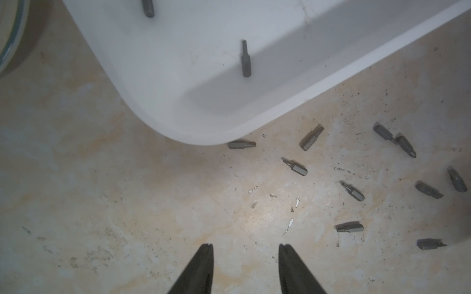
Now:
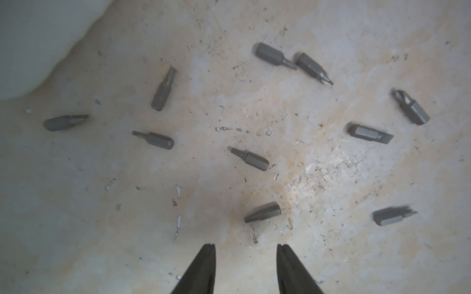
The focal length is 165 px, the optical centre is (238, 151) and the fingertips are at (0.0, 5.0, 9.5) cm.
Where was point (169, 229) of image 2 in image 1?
[282, 227]
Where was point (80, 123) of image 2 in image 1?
[248, 147]
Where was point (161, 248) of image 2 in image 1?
[272, 238]
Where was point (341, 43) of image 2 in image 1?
[425, 134]
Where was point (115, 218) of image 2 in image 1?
[248, 213]
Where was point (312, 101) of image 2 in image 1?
[398, 164]
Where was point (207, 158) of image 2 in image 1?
[323, 185]
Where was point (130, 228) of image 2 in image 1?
[256, 221]
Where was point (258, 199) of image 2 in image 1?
[347, 217]
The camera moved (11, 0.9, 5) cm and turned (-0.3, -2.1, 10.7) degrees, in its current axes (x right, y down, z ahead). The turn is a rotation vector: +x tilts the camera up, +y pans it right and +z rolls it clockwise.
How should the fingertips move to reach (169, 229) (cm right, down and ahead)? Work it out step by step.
Match in image 1: (282, 227)
Lens distortion: small
Without the rotation = (282, 227) rotated by (0.3, 2.1, -10.7) degrees = (302, 217)
Disparity in x = 302 - 169 = 133 px
Pixels from centre = 302 - 238 = 64 px
Depth = (focal length * move right - pixels from centre * move ahead) / disparity = (165 * 11 - 64 * 5) / 133 = (1815 - 320) / 133 = 1495 / 133 = 11.2 cm
Right of the camera: about -4.8 cm
Down from the camera: about 5.0 cm
Offset = (right, down, depth) - fingertips = (-4.8, 5.0, 11.2) - (0.0, 5.0, 9.5) = (-4.8, 0.0, 1.7) cm
Is that point where the fingertips would close? no
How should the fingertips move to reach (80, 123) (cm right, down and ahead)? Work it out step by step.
Match in image 1: (248, 147)
Lens distortion: small
Without the rotation = (248, 147) rotated by (0.3, 2.1, -10.7) degrees = (253, 144)
Disparity in x = 253 - 80 = 173 px
Pixels from centre = 253 - 238 = 15 px
Depth = (focal length * move right - pixels from centre * move ahead) / disparity = (165 * 11 - 15 * 5) / 173 = (1815 - 75) / 173 = 1740 / 173 = 10.1 cm
Right of the camera: about -9.8 cm
Down from the camera: about -1.6 cm
Offset = (right, down, depth) - fingertips = (-9.8, -1.6, 10.1) - (0.0, 5.0, 9.5) = (-9.8, -6.6, 0.6) cm
Is that point where the fingertips would close? no
